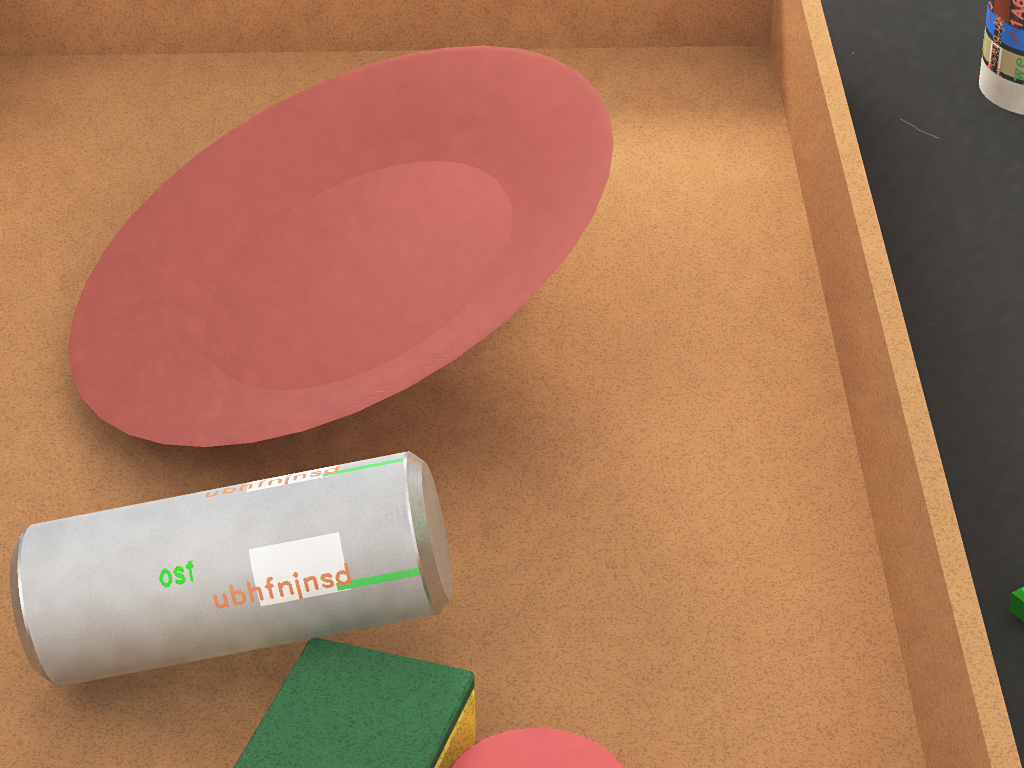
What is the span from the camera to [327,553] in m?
0.738

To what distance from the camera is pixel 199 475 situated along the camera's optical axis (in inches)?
34.62

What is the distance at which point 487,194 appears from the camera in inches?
36.62

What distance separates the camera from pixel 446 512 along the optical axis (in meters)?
0.860

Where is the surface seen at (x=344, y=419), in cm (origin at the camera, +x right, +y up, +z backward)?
(-6.4, -1.4, -90.7)

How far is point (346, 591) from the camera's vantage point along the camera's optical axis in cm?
74.1

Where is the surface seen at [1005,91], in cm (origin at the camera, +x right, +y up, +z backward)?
(22.8, 13.5, -110.2)

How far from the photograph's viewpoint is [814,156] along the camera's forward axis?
0.997 m

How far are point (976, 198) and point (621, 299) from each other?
0.585 ft

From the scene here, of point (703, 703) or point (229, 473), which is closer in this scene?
point (703, 703)

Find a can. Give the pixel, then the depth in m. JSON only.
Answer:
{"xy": [231, 570], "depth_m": 0.741}

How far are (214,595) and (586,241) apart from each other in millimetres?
321

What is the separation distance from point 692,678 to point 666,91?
405 millimetres

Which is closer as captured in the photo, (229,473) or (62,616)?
(62,616)

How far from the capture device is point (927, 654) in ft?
2.452

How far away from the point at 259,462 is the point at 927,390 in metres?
0.259

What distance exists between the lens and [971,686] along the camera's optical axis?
678 mm

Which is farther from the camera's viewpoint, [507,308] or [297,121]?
[297,121]
